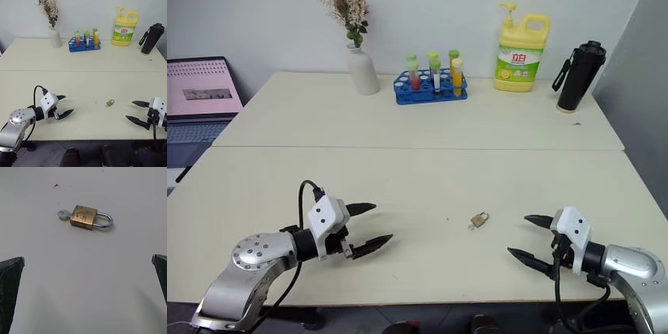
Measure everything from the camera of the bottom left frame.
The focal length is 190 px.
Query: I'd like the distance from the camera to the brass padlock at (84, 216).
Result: 18.9 centimetres.
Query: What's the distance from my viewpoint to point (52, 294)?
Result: 13.2 centimetres.
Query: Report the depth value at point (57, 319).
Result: 11.6 centimetres.
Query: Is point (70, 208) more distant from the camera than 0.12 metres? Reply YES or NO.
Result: YES.
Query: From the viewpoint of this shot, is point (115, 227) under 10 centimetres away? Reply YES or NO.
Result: NO.
